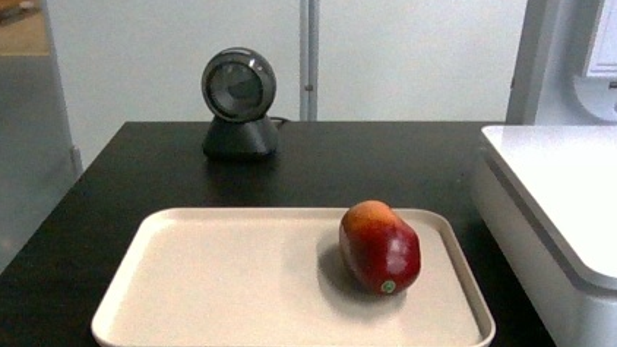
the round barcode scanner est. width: 8.1 centimetres
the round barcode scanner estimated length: 13.4 centimetres
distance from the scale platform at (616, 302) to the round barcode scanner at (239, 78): 50.6 centimetres
